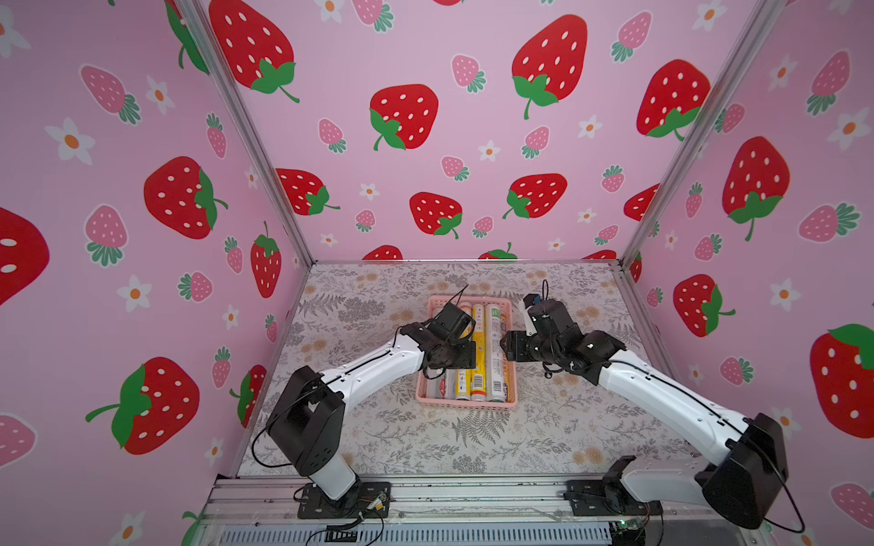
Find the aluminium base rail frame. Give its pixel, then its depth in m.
(533, 510), 0.742 m
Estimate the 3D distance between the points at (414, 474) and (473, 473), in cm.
14.1
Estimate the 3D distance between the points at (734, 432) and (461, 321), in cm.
44.8
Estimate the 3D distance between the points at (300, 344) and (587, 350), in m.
0.83
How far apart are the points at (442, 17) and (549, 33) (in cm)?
24.2
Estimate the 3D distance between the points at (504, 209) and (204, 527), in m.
1.14
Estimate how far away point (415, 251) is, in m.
1.24
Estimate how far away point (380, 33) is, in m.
0.75
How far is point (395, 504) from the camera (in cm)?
75.1
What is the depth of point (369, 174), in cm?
100.6
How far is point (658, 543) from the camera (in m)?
0.70
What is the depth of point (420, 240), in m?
1.20
